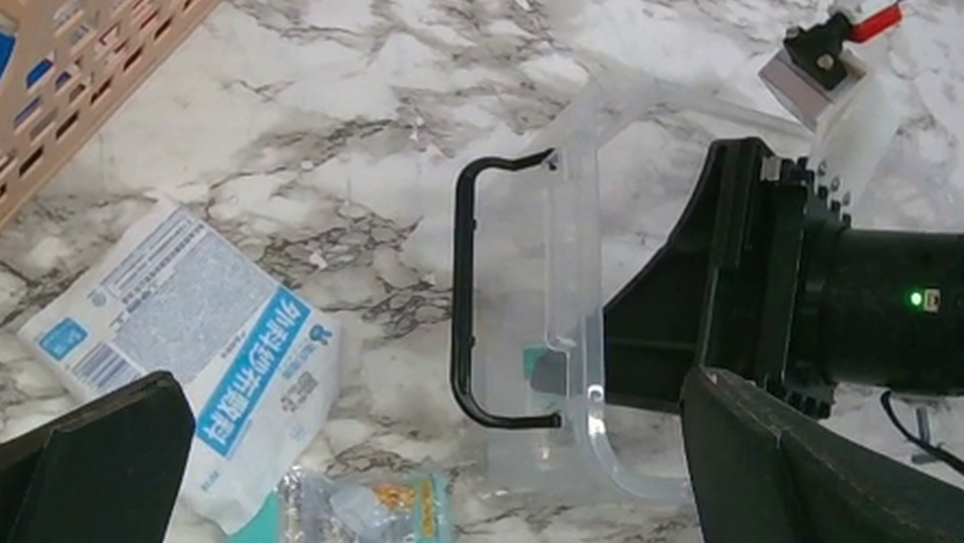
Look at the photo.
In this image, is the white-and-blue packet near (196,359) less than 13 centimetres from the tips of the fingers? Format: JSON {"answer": false}
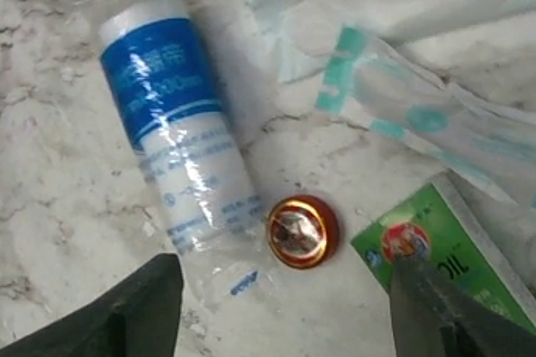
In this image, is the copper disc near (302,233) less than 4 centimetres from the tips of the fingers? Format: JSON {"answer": false}
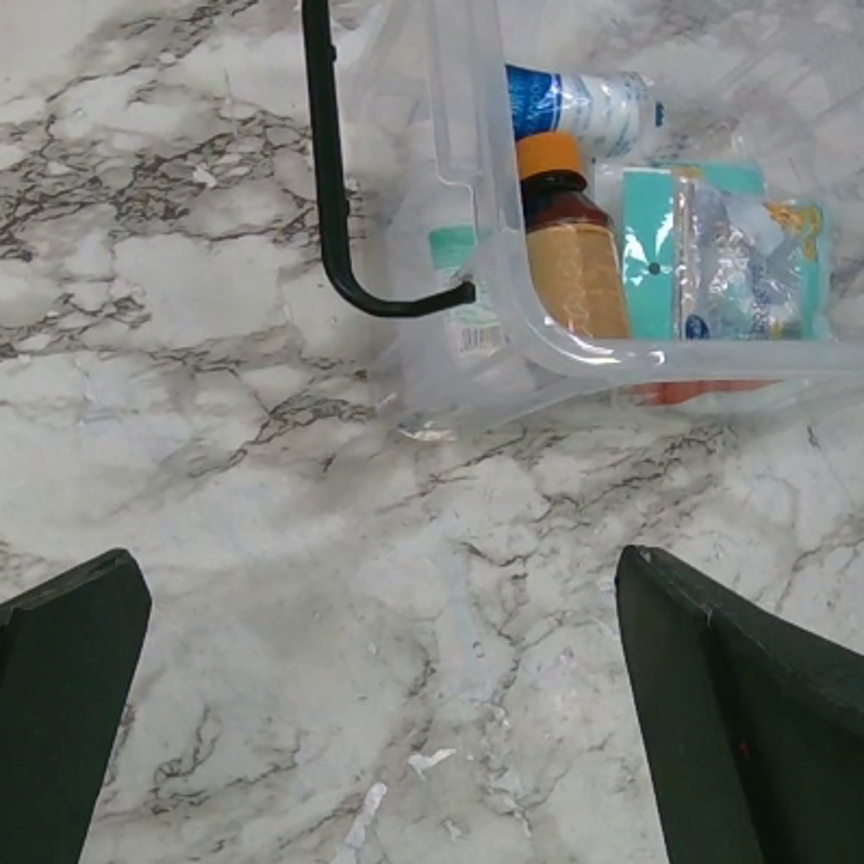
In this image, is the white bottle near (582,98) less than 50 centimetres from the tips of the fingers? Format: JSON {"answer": true}
